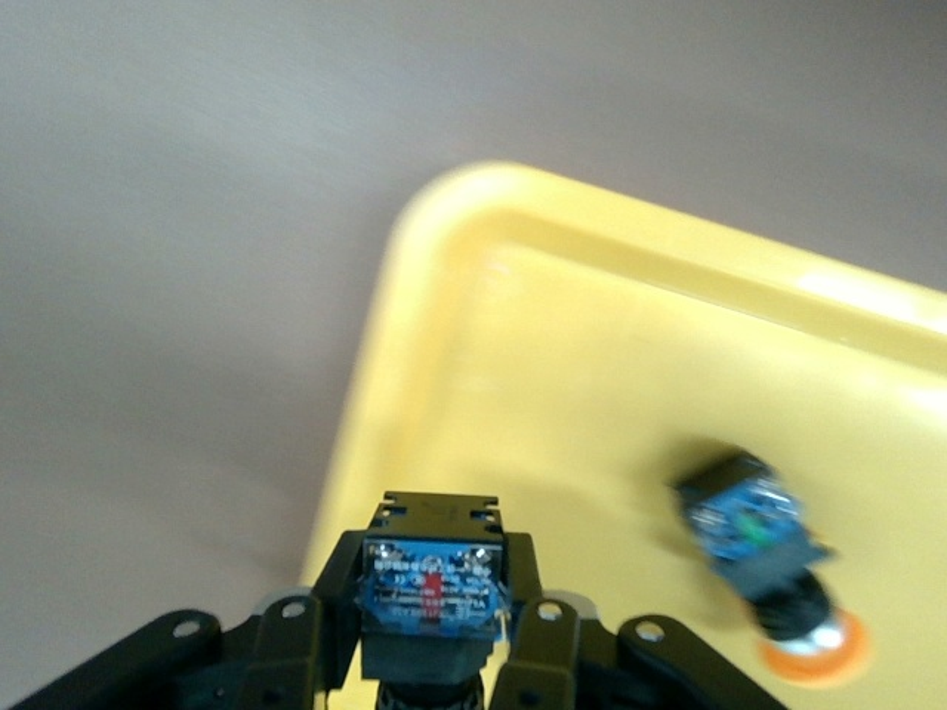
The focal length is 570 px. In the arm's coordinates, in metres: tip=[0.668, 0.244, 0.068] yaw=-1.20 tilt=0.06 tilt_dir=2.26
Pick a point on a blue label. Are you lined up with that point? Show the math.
Blue label: pixel (429, 570)
Spot straight below the gripper: (439, 565)
Gap right in the image ~ 0.002 m
Gap up in the image ~ 0.016 m
Image right, in the arm's axes = (cos(yaw), sin(yaw)) = (cos(-1.20), sin(-1.20)) = (0.362, -0.932)
Image up, in the arm's axes = (-sin(yaw), cos(yaw)) = (0.932, 0.362)
Move = gap right * image right + gap up * image up = 0.002 * (0.362, -0.932) + 0.016 * (0.932, 0.362) = (0.016, 0.004) m
New position = tip + move = (0.668, 0.244) + (0.016, 0.004) = (0.684, 0.248) m
Distance to move = sqrt(0.016**2 + 0.004**2) = 0.016 m
Lined up (within 0.02 m)? 0.016 < 0.02, so yes
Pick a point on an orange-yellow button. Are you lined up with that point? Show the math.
Orange-yellow button: pixel (832, 661)
Spot straight below the gripper: (439, 565)
Gap right in the image ~ 0.140 m
Gap up in the image ~ -0.061 m
Image right, in the arm's axes = (cos(yaw), sin(yaw)) = (cos(-1.20), sin(-1.20)) = (0.362, -0.932)
Image up, in the arm's axes = (-sin(yaw), cos(yaw)) = (0.932, 0.362)
Move = gap right * image right + gap up * image up = 0.140 * (0.362, -0.932) + (-0.061) * (0.932, 0.362) = (-0.006, -0.153) m
New position = tip + move = (0.668, 0.244) + (-0.006, -0.153) = (0.662, 0.091) m
Distance to move = sqrt((-0.006)**2 + (-0.153)**2) = 0.153 m
Lined up (within 0.02 m)? 0.153 >= 0.02, so no
